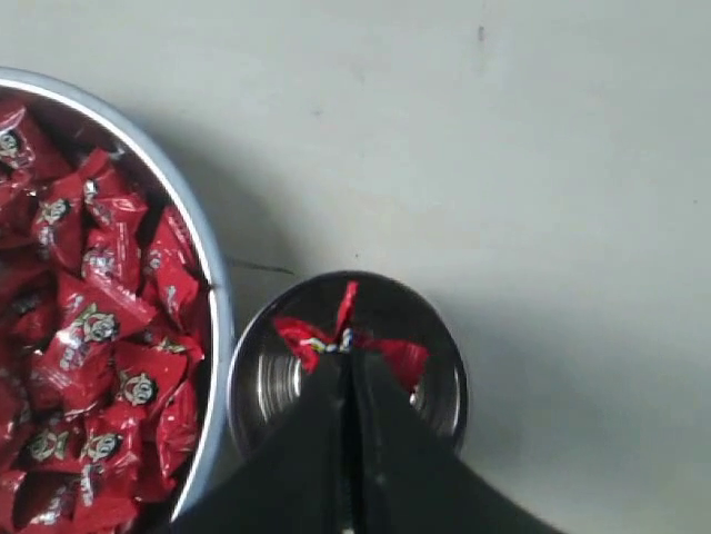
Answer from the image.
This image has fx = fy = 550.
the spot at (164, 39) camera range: 260 millimeters
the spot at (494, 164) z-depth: 241 millimeters
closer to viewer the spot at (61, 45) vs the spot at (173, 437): the spot at (173, 437)
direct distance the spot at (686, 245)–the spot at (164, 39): 249 millimeters
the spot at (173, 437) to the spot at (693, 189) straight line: 231 millimeters
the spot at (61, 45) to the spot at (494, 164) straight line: 210 millimeters
